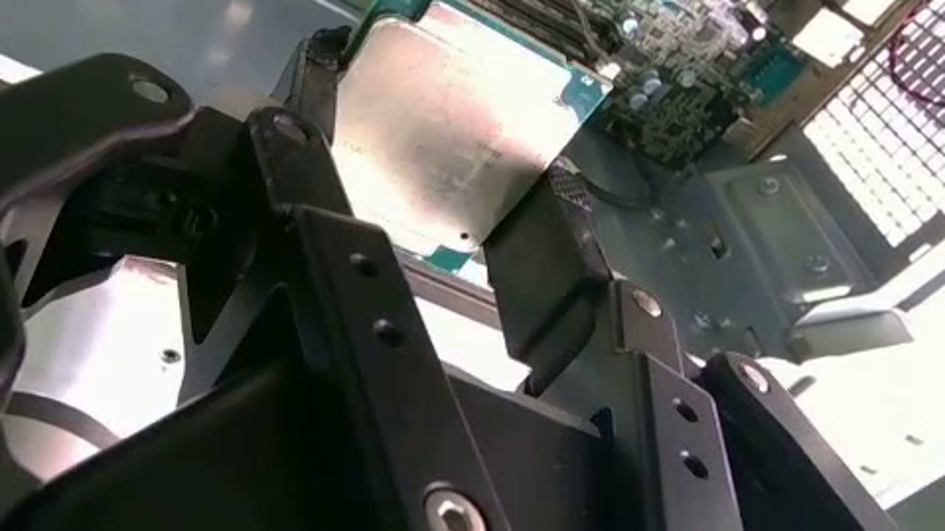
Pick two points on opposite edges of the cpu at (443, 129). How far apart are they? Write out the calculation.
Actual size ~ 4.3 cm
Edges: (339, 72), (533, 179)
Size in pixels = sqrt((533 - 339)**2 + (179 - 72)**2) = 222 px
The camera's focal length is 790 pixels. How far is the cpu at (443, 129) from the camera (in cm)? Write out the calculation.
Depth = focal length * actual size / size in pixels = 790 * 4.3 / 222 = 15.3 cm
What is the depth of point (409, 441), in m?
0.069
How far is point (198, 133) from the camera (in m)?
0.114
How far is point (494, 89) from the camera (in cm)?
14.3
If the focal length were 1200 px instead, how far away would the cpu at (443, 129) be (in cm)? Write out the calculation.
Depth = focal length * actual size / size in pixels = 1200 * 4.3 / 222 = 23.2 cm
